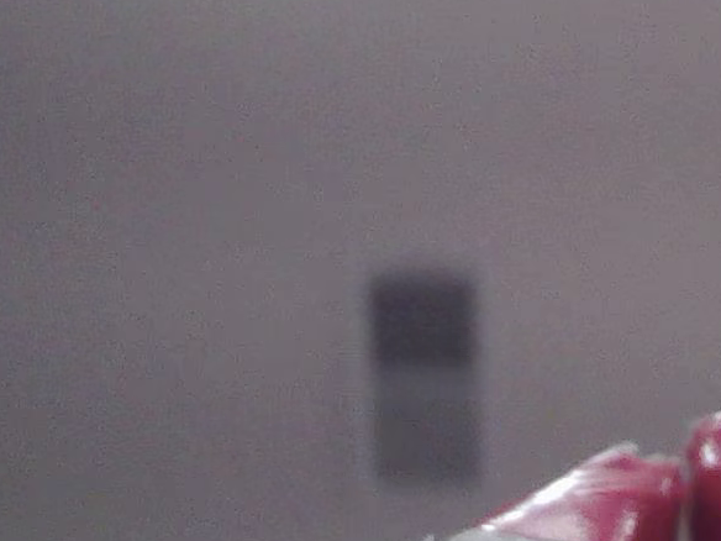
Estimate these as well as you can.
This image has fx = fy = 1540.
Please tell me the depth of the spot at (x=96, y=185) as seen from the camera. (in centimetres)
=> 106.0 cm
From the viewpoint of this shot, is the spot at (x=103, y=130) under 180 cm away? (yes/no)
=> yes
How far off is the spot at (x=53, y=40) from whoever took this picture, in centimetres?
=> 105.4 cm
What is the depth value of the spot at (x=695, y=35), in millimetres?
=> 949 mm
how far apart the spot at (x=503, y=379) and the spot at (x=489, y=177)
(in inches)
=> 5.3 in
